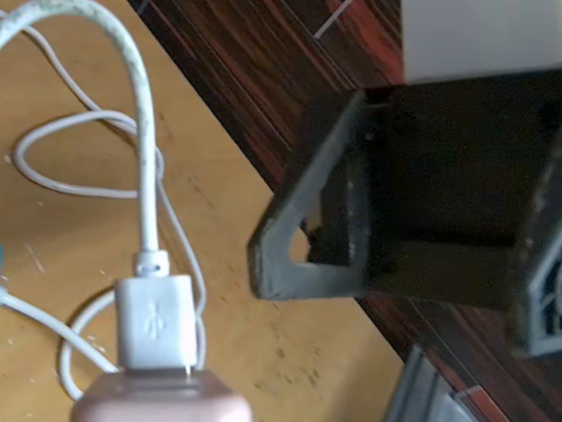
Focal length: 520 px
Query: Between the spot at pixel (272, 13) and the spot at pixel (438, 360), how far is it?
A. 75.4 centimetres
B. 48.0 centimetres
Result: B.
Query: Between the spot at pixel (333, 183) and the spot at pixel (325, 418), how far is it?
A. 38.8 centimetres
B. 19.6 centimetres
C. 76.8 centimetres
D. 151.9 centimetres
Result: A.
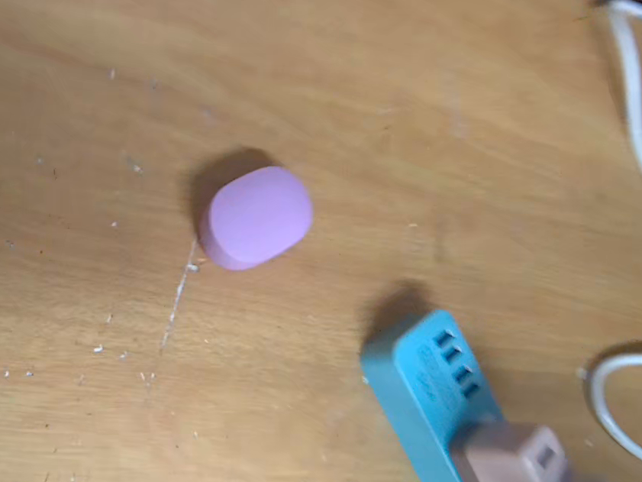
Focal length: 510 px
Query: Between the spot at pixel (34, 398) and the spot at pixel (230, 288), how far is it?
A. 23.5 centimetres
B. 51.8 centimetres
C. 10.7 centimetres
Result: C.
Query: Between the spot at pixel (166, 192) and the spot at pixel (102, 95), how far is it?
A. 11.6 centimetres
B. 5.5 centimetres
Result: B.
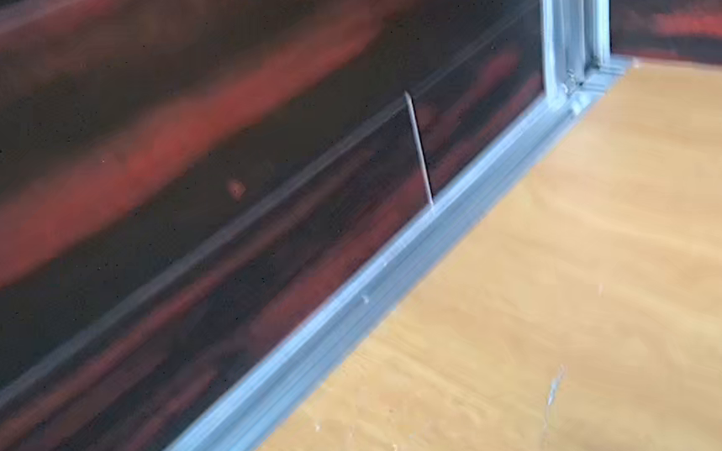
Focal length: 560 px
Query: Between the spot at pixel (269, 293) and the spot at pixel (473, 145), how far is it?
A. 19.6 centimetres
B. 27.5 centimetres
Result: A.
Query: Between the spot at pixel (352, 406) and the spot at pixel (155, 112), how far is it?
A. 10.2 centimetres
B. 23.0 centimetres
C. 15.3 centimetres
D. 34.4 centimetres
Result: C.
